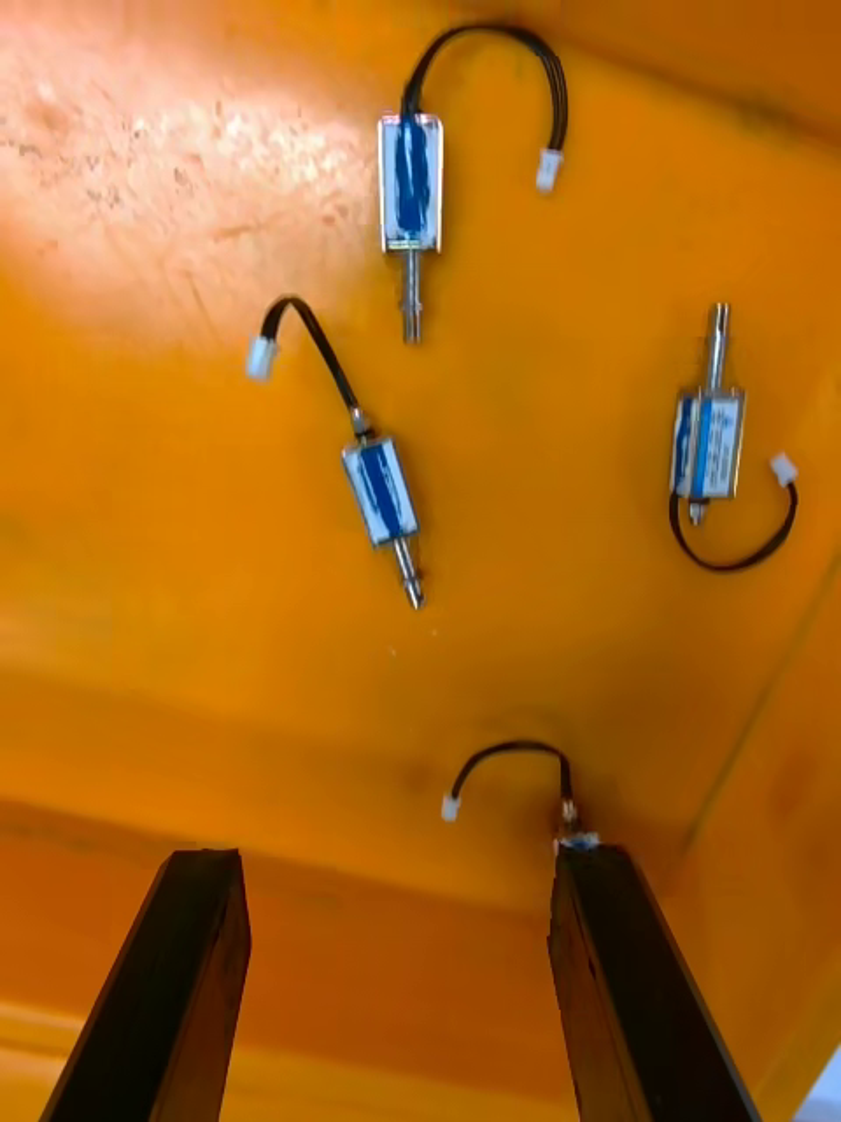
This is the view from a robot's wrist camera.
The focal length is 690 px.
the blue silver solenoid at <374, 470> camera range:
0.192 meters
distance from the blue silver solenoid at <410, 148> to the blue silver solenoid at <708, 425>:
0.106 meters
